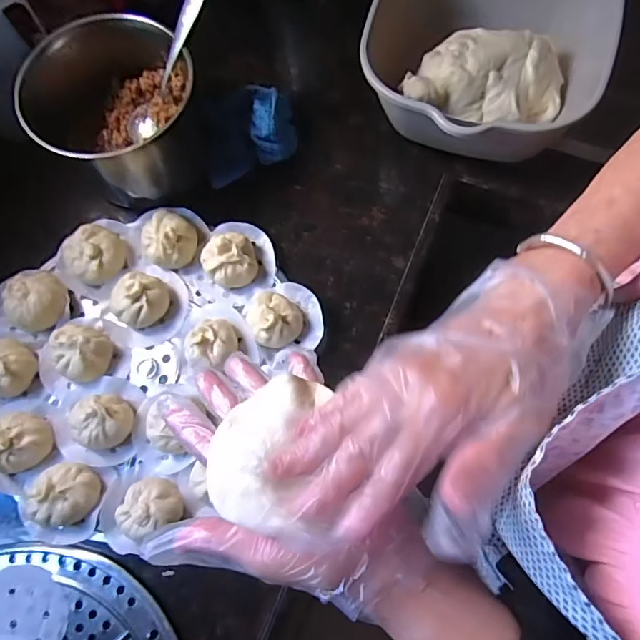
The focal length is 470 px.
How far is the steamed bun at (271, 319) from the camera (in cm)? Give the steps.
Edge pixels: (245, 318), (305, 318)
True size ≈ 6.3 cm
Apparent size = 305 − 245 = 60 px
Depth = focal length × true size ÷ apparent size = 470 × 6.3 ÷ 60 = 49.4 cm
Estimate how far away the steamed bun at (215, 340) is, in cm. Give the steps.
Edge pixels: (184, 342), (240, 342)
True size ≈ 5.8 cm
Apparent size = 240 − 184 = 56 px
Depth = focal length × true size ÷ apparent size = 470 × 5.8 ÷ 56 = 48.7 cm
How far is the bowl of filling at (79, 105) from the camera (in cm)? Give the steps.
Edge pixels: (128, 13), (128, 206)
True size ≈ 21.6 cm
Apparent size = 206 − 13 = 193 px
Depth = focal length × true size ÷ apparent size = 470 × 21.6 ÷ 193 = 52.6 cm
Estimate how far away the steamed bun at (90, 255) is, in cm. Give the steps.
Edge pixels: (71, 276), (117, 233)
True size ≈ 7.0 cm
Apparent size = √((117 − 71)² + (276 − 233)²) = 63 px
Depth = focal length × true size ÷ apparent size = 470 × 7.0 ÷ 63 = 52.2 cm
